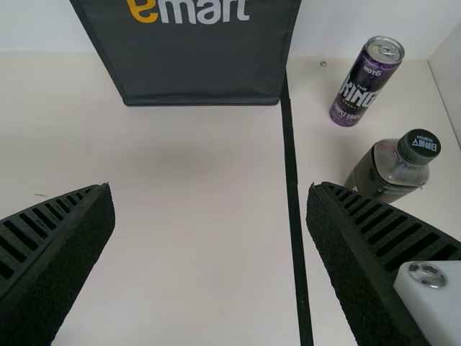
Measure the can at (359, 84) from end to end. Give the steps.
Actual span ≈ 15.5 cm
Edges: (334, 120), (393, 39)
Span in the image = √((393 − 334)² + (120 − 39)²) = 100 px
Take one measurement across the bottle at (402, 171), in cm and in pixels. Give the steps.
Actual span ≈ 7.4 cm
Edges: (373, 146), (420, 186)
Span in the image = √((420 − 373)² + (186 − 146)²) = 62 px
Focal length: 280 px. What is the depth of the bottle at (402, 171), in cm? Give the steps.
Distance from the camera = focal length × actual span ÷ span in the image = 280 × 7.4 ÷ 62 = 33.4 cm
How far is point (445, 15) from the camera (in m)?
0.512
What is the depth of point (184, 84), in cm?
48.3
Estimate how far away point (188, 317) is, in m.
0.382
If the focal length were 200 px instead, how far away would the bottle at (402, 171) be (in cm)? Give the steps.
Distance from the camera = focal length × actual span ÷ span in the image = 200 × 7.4 ÷ 62 = 23.9 cm
